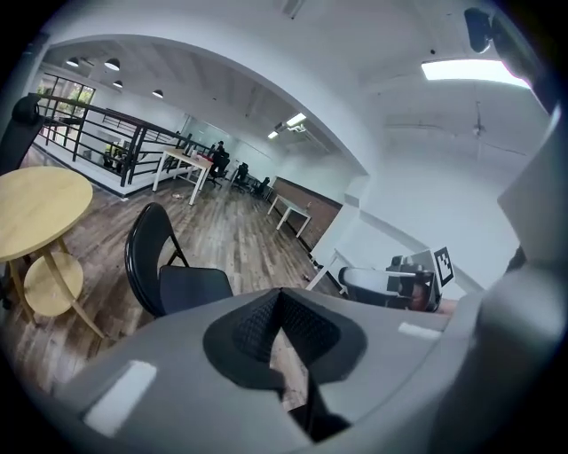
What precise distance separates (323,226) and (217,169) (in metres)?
3.49

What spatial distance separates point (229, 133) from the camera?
5.09 metres

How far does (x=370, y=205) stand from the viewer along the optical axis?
88.16 inches

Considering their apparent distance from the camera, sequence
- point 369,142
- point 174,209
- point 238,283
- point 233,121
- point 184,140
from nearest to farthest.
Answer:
point 238,283, point 174,209, point 369,142, point 184,140, point 233,121

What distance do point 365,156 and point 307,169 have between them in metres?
2.85

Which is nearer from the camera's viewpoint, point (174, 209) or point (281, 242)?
point (174, 209)

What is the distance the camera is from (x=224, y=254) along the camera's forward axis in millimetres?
1553

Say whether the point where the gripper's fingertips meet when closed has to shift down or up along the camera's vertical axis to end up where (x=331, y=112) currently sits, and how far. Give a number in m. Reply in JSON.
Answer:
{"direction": "up", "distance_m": 1.722}

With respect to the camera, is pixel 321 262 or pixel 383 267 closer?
pixel 383 267

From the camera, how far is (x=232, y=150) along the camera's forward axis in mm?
5421

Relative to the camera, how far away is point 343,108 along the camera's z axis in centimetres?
158.6

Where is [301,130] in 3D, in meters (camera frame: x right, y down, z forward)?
(0.591, -2.714, 3.368)

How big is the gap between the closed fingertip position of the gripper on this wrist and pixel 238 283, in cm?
138.3

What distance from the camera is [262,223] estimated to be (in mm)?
3428

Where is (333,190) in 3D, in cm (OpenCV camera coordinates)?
(137.9, -91.3, 332.6)

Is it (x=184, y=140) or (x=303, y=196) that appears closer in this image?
(x=184, y=140)

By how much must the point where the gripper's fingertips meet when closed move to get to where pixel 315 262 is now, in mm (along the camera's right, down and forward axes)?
(740, 752, 2668)

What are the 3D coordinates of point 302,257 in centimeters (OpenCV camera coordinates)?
(45.5, 70.0, 278.0)

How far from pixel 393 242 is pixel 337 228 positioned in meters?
1.11

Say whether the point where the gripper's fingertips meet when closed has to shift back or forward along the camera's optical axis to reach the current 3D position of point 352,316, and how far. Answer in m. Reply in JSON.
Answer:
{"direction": "back", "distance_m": 0.048}

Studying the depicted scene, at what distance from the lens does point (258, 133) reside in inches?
212.55

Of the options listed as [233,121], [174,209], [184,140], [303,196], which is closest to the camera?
[174,209]

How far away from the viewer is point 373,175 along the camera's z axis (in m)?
2.22

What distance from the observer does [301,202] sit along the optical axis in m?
4.35

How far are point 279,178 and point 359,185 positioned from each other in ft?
15.20

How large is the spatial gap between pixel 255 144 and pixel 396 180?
18.655 ft

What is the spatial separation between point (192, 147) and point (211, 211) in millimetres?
1202
